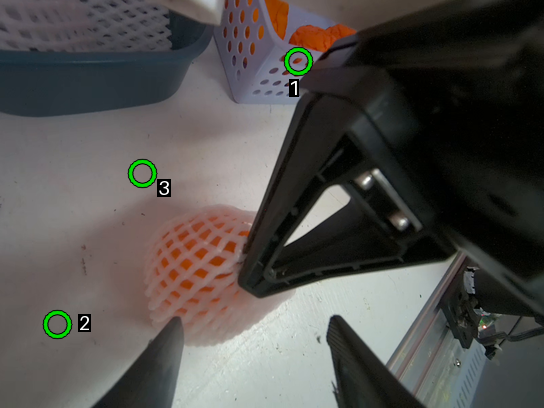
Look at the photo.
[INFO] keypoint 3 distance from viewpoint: 0.16 meters
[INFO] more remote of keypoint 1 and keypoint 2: keypoint 1
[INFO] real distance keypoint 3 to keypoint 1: 0.15 meters
